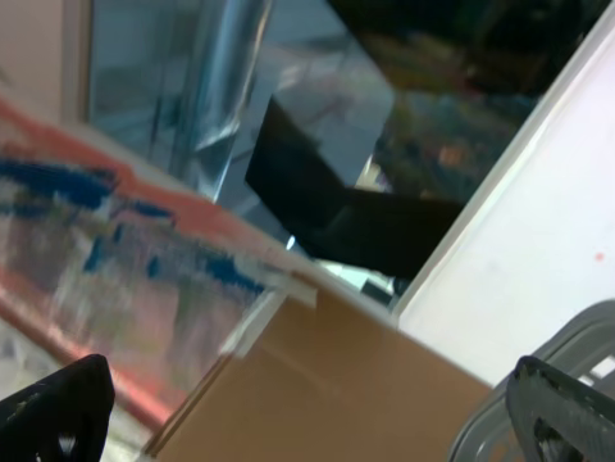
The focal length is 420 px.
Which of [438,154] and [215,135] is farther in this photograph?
[215,135]

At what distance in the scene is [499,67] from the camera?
641 mm

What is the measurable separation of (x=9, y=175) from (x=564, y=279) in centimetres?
104.8

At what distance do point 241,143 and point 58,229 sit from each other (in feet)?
1.28

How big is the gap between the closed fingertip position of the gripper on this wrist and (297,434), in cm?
58.0

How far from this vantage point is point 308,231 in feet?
3.05

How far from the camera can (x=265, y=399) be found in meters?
0.64

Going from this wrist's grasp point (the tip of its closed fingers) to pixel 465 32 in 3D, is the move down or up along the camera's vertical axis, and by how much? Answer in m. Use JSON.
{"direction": "up", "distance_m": 0.340}

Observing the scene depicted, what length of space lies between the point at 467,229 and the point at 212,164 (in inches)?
22.31

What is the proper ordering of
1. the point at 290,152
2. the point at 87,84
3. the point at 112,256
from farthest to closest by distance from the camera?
1. the point at 87,84
2. the point at 290,152
3. the point at 112,256

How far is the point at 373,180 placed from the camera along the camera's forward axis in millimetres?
811

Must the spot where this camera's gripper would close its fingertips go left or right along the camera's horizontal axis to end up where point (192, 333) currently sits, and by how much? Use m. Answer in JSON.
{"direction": "left", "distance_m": 0.189}

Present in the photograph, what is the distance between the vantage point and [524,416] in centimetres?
8.9

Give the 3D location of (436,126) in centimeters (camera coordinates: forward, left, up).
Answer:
(71.9, -22.3, 18.1)

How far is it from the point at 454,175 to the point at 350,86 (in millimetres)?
245

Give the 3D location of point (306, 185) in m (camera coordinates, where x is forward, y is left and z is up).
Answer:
(0.878, 0.001, 0.096)

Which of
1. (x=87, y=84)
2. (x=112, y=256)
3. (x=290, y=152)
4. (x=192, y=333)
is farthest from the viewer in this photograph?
(x=87, y=84)

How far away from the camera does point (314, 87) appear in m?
0.78

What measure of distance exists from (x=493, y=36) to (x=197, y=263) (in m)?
0.64

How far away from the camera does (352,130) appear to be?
0.79 meters

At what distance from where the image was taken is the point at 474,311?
790 millimetres

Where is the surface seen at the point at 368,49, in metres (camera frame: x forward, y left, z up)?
(0.710, -0.104, 0.310)

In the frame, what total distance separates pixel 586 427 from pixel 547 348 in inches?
16.19

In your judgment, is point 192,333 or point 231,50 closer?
point 192,333

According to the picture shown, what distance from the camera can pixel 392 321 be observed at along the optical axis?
0.88 metres

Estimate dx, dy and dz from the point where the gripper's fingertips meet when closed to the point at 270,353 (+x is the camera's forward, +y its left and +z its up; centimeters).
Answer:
(61.4, 6.1, -17.5)

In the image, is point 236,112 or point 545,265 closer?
point 545,265
